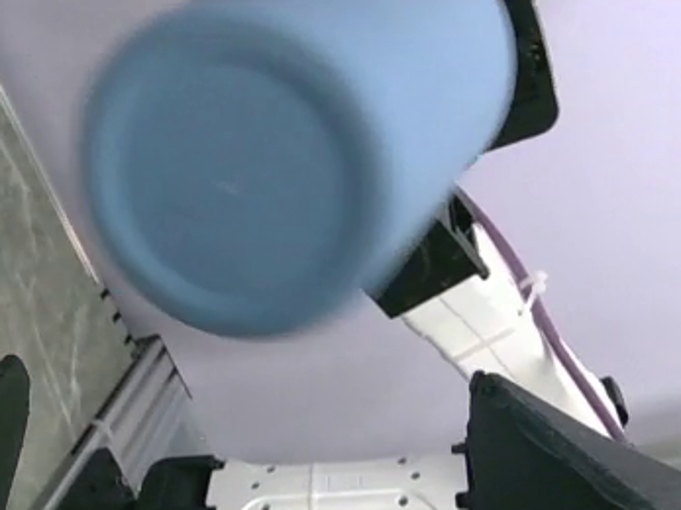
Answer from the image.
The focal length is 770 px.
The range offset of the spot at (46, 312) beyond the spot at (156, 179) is 555 mm.
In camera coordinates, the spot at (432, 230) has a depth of 379 mm.
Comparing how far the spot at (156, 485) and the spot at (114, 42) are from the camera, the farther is the spot at (114, 42).
